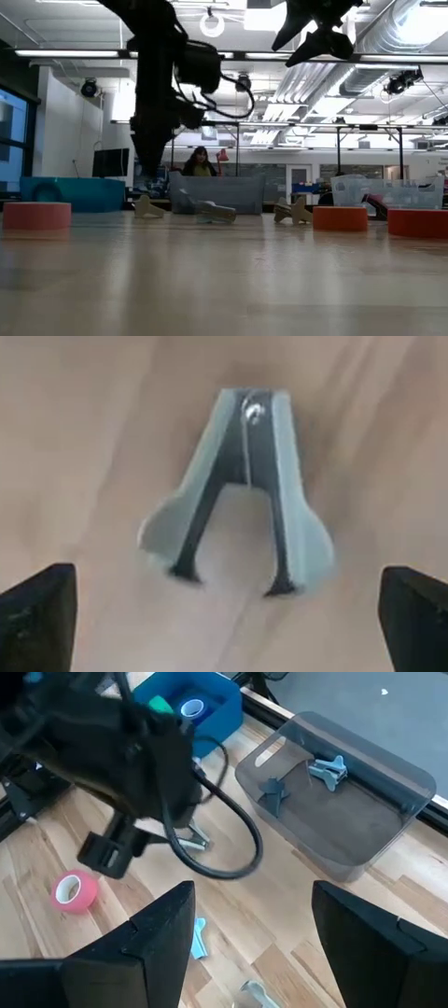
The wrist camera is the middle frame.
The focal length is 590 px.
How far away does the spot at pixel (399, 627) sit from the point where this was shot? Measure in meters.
0.103 meters
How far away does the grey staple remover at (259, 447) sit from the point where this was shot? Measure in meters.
0.157 meters
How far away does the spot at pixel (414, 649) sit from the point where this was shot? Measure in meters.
0.098 meters
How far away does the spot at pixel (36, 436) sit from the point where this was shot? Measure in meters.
0.173 meters
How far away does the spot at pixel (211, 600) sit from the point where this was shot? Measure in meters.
0.187 meters
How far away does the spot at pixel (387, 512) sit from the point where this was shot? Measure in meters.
0.172 meters
